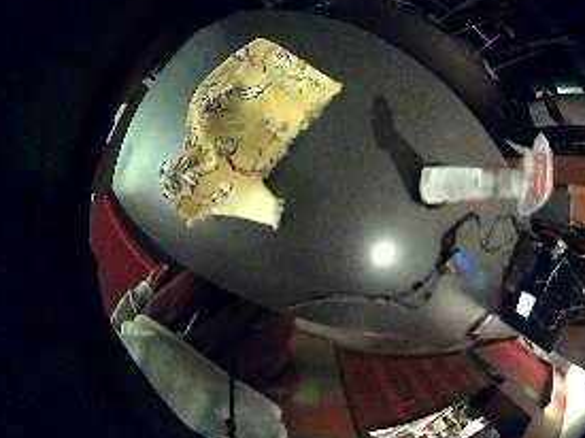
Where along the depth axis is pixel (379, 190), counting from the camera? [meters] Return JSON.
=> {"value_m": 0.267}
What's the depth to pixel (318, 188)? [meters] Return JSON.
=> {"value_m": 0.283}
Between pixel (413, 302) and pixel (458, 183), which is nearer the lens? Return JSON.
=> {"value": "pixel (458, 183)"}
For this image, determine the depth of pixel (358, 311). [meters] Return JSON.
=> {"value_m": 0.304}
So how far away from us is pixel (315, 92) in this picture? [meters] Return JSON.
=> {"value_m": 0.248}
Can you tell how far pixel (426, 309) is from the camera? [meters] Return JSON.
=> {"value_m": 0.283}
